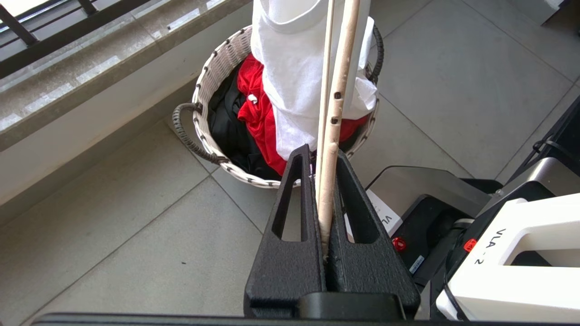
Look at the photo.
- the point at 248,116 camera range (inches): 22.8
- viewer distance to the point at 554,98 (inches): 40.8
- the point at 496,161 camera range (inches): 36.9
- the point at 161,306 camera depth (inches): 29.4
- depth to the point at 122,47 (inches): 26.2
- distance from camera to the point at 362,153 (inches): 36.4
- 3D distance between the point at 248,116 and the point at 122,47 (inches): 14.1
